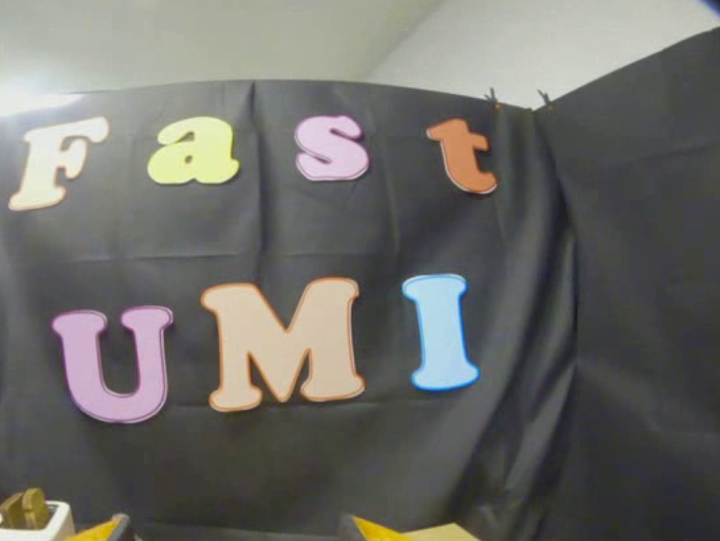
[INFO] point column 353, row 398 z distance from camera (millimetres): 937
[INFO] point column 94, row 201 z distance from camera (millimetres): 947
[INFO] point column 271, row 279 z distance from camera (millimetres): 991
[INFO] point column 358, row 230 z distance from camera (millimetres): 1089
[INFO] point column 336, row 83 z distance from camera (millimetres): 1261
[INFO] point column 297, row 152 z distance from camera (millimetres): 1129
